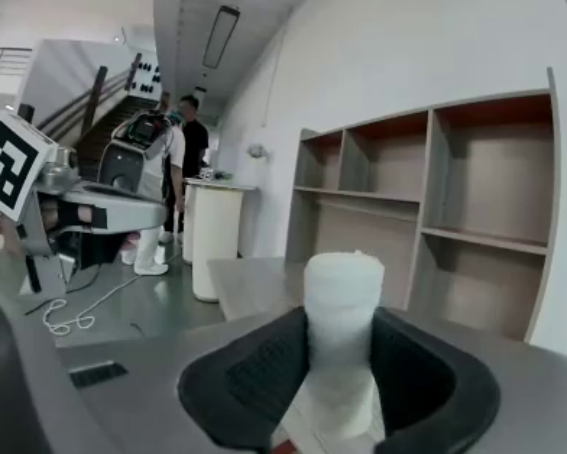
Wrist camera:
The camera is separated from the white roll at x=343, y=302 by 0.1 metres.
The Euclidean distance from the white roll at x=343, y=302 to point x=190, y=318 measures 1.3 metres.
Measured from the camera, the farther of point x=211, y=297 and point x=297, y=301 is point x=211, y=297.
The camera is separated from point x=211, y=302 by 1.4 metres.
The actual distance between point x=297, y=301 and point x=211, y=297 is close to 1.0 metres.
